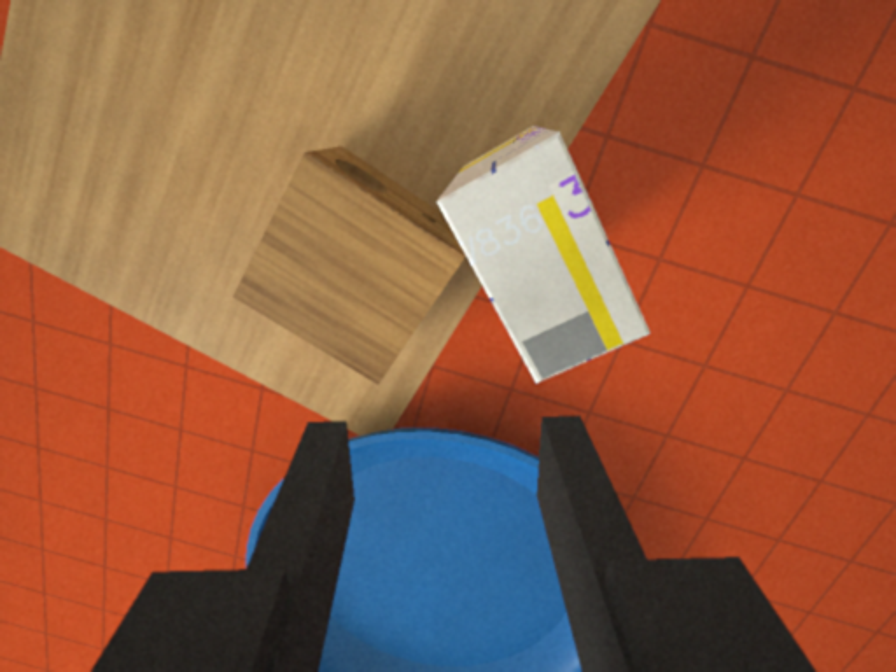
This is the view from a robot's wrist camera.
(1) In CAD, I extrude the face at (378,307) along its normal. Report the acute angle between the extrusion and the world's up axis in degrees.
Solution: 0 degrees
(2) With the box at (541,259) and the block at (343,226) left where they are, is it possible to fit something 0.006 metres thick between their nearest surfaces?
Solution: yes
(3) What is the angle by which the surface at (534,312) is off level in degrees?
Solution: 0 degrees
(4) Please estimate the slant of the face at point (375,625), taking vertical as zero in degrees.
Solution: 90 degrees
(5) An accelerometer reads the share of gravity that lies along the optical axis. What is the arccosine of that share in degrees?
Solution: 23 degrees
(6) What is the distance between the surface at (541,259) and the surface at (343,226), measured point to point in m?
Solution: 0.085 metres
